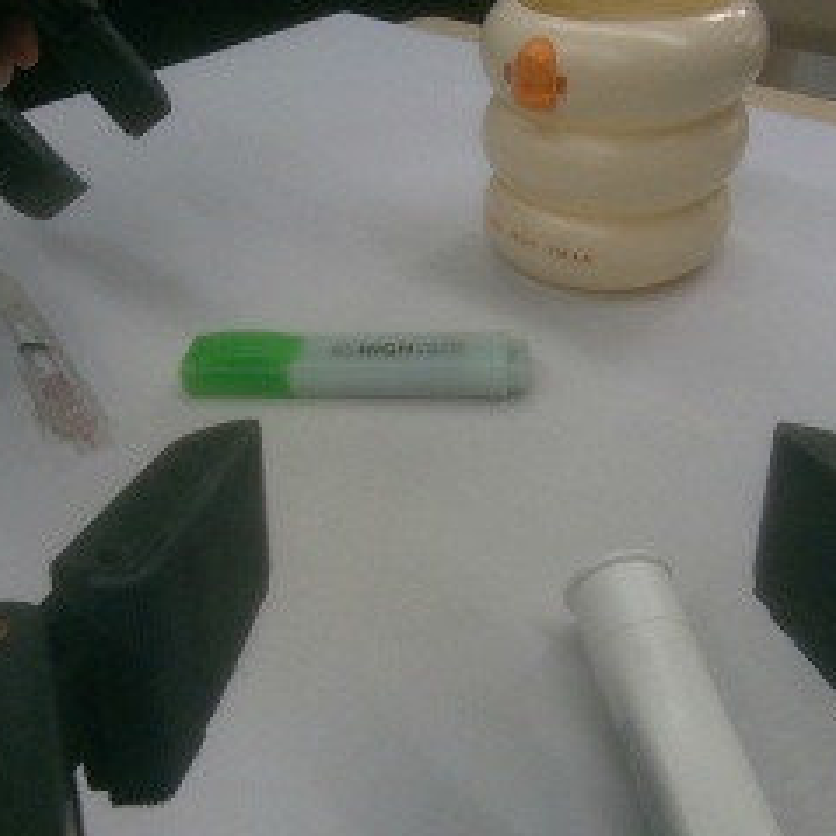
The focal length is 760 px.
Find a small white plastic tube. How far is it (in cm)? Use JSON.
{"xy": [687, 760], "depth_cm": 14.5}
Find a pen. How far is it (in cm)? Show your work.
Position in the image: (278, 365)
Endpoints: (183, 365), (526, 365)
Size in pixels = 526 − 183 = 343 px
Real size ≈ 12.0 cm
Distance = focal length × real size ÷ size in pixels = 760 × 12.0 ÷ 343 = 26.6 cm
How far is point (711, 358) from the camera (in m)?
0.275
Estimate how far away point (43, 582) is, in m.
0.213
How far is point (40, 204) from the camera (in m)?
0.244
